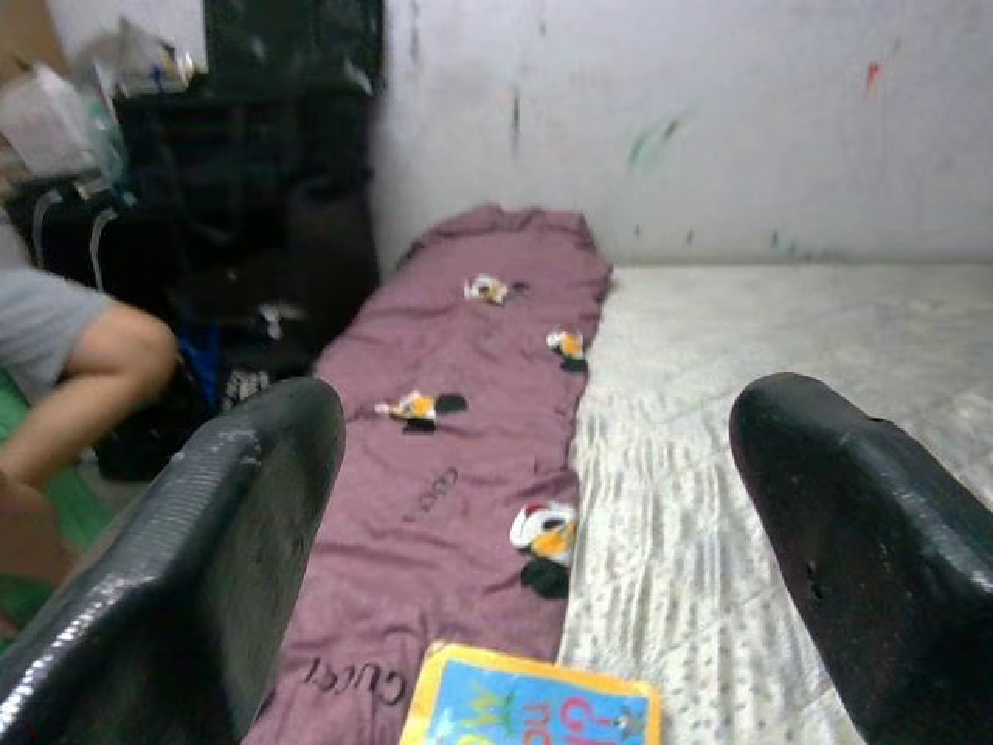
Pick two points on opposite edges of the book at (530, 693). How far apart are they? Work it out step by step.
Actual size ~ 18.6 cm
Edge pixels: (415, 693), (658, 693)
Apparent size = 658 - 415 = 243 px
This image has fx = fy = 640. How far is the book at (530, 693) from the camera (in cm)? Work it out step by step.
Depth = focal length * actual size / apparent size = 640 * 18.6 / 243 = 49.0 cm
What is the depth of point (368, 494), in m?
0.755
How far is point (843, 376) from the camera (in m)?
0.931
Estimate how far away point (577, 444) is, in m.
0.834
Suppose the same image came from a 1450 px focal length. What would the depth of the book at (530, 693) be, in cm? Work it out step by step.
Depth = focal length * actual size / apparent size = 1450 * 18.6 / 243 = 111.0 cm
